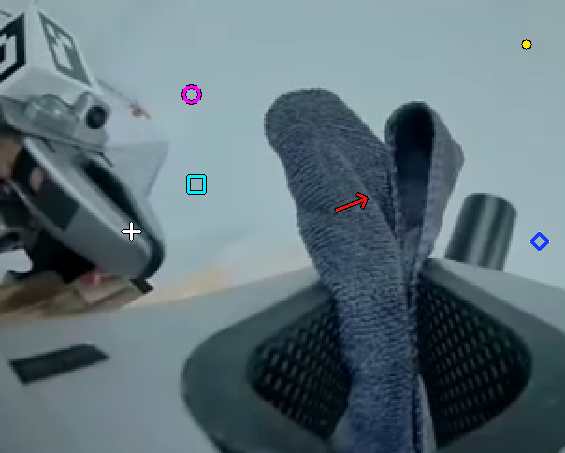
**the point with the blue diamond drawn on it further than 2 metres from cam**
Nope

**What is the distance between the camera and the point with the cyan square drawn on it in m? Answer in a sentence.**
The range from the camera to the point with the cyan square drawn on it is 1.371 metres.

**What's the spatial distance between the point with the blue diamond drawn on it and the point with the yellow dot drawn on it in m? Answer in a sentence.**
Measured in 3D, the distance from the point with the blue diamond drawn on it to the point with the yellow dot drawn on it is 0.711 metres.

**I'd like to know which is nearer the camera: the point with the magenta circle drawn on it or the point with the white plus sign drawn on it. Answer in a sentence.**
In this photo, of the point with the magenta circle drawn on it and the point with the white plus sign drawn on it, the one closer to the camera is the point with the white plus sign drawn on it.

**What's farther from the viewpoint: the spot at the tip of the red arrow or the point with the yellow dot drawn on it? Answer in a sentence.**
Of the spot at the tip of the red arrow and the point with the yellow dot drawn on it, the one with the larger depth is the point with the yellow dot drawn on it.

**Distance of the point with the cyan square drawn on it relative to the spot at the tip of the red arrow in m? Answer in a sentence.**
The point with the cyan square drawn on it lies at a distance from the spot at the tip of the red arrow of about 1.344 metres.

